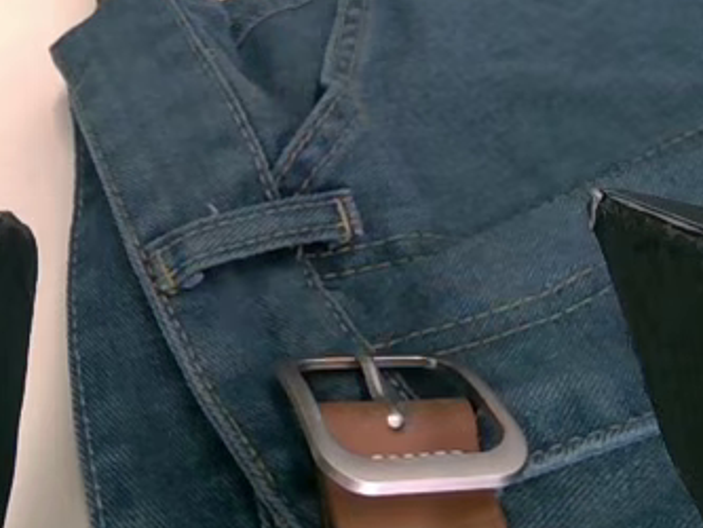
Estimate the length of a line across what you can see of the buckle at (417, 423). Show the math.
Physical size ≈ 3.9 cm
Edges: (303, 429), (514, 419)
Apparent size = √((514 - 303)² + (429 - 419)²) = 211 px
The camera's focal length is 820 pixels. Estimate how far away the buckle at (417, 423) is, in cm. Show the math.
Distance = focal length · physical size / apparent size = 820 · 3.9 / 211 = 15.2 cm
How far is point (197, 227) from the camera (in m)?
0.206
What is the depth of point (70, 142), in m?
0.265
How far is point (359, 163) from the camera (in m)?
0.232
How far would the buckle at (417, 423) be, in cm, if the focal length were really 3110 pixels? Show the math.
Distance = focal length · physical size / apparent size = 3110 · 3.9 / 211 = 57.5 cm
